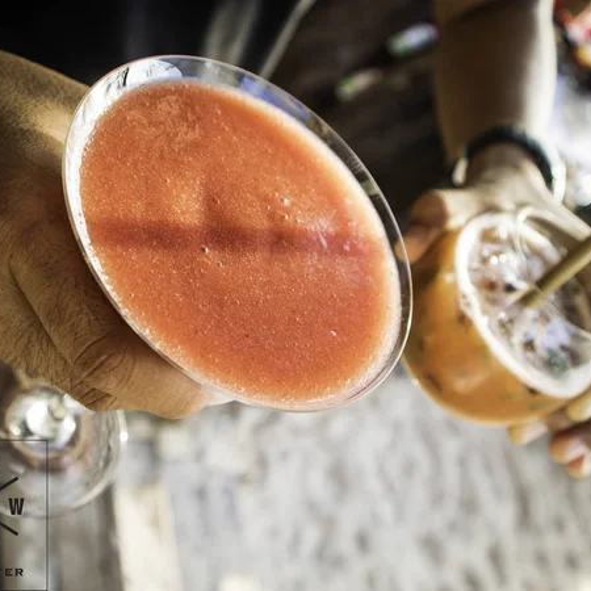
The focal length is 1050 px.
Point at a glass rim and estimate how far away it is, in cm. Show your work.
Location: (325, 138)
Edges: (104, 75), (393, 367)
Size in pixels = √((393 - 104)² + (367 - 75)²) = 411 px
Real size ≈ 11.7 cm
Depth = focal length · real size / size in pixels = 1050 · 11.7 / 411 = 29.9 cm
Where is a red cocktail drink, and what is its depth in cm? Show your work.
Location: (240, 246)
Edges: (107, 109), (374, 380)
Size in pixels = √((374 - 107)² + (380 - 109)²) = 380 px
Real size ≈ 9.5 cm
Depth = focal length · real size / size in pixels = 1050 · 9.5 / 380 = 26.2 cm
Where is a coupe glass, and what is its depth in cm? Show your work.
Location: (265, 95)
Edges: (103, 79), (402, 347)
Size in pixels = √((402 - 103)² + (347 - 79)²) = 402 px
Real size ≈ 10.8 cm
Depth = focal length · real size / size in pixels = 1050 · 10.8 / 402 = 28.2 cm
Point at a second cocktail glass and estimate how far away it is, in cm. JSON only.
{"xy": [506, 334], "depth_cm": 31.6}
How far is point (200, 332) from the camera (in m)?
0.246
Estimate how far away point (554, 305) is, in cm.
32.7
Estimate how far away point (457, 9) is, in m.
0.411
